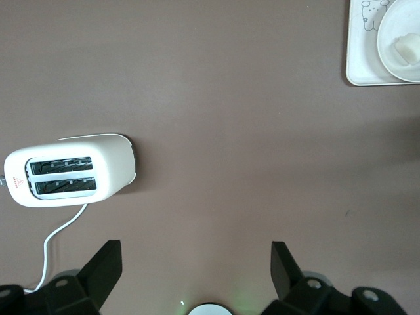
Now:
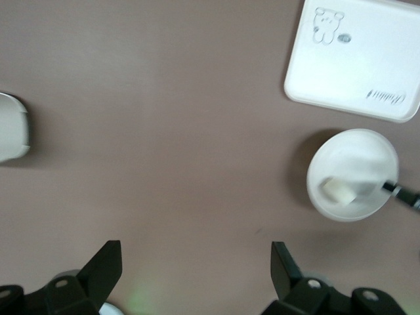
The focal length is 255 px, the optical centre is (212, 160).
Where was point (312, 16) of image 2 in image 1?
[359, 9]
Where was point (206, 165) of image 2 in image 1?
[287, 161]
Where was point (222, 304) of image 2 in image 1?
hidden
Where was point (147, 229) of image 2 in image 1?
[243, 229]
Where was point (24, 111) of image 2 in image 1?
[131, 144]
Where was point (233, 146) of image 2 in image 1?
[309, 139]
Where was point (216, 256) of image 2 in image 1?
[311, 245]
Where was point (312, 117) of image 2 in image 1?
[378, 97]
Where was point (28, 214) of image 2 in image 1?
[141, 232]
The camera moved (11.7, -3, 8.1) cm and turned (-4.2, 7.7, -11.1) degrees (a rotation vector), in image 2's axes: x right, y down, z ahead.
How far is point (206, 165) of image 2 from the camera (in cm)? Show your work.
Same point in image 1: (287, 161)
Lens distortion: small
Without the rotation = (287, 161) rotated by (4.2, -7.7, 11.1) degrees = (251, 153)
Shift in x = 251 - 206 = 45 px
Pixels from centre = 251 - 212 = 39 px
Depth = (focal length * move right - pixels from centre * move ahead) / shift = (255 * 11.7 - 39 * 8.1) / 45 = (2983.5 - 315.9) / 45 = 2667.6 / 45 = 59.3 cm
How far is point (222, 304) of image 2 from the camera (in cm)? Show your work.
Same point in image 1: hidden, so can't triangulate
Depth ~ 68.6 cm
